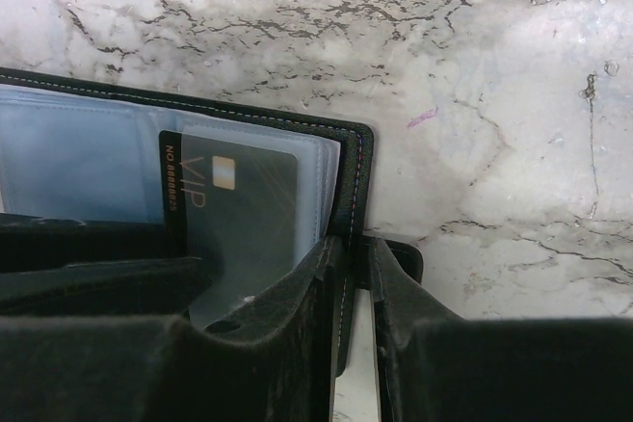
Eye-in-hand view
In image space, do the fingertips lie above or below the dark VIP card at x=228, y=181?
below
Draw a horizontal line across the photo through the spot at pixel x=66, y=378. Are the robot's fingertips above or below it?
above
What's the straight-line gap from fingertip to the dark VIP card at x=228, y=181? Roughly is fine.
2 inches
